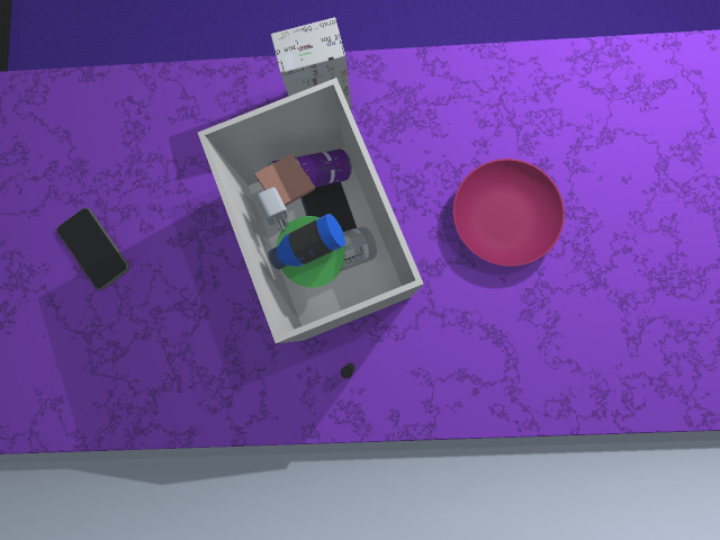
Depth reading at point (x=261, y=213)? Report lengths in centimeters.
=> 84.0
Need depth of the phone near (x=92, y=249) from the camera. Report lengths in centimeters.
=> 83.7
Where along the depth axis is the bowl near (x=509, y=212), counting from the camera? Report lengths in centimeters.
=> 82.3
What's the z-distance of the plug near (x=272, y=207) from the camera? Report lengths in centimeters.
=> 65.5
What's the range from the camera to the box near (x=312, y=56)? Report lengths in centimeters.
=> 69.6
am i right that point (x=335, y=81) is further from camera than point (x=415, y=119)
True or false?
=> False.
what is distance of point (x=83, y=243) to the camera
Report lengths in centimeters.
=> 83.9
